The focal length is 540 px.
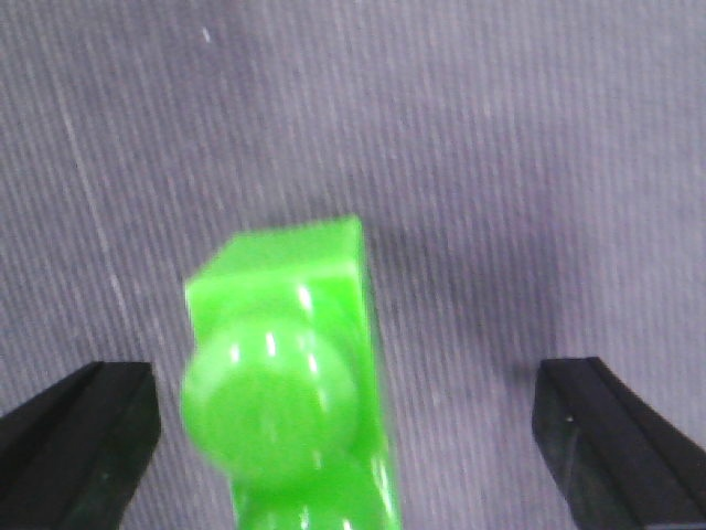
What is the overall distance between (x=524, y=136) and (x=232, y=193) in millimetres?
61

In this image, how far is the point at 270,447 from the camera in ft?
0.243

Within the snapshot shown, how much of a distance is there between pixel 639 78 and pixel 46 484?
120 millimetres

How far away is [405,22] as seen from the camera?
0.105 m

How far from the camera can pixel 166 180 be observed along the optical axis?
4.49 inches

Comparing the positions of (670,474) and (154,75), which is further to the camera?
(154,75)

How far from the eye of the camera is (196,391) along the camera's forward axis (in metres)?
0.074

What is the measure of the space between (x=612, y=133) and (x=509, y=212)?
0.081 ft

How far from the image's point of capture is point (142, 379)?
0.321 ft

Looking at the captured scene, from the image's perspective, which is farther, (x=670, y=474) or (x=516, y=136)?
(x=516, y=136)

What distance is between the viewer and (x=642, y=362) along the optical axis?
11.8 cm

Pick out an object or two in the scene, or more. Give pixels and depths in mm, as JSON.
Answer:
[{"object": "green block", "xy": [290, 375], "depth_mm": 72}]

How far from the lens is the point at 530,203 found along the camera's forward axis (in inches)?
4.44

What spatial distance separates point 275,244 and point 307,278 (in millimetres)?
21

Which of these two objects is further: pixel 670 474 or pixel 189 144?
pixel 189 144

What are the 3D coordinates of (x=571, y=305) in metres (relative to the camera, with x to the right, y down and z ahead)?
(0.050, 0.014, 0.117)

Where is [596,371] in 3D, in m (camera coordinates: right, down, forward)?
(0.046, 0.024, 0.098)

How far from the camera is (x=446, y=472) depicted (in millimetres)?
128
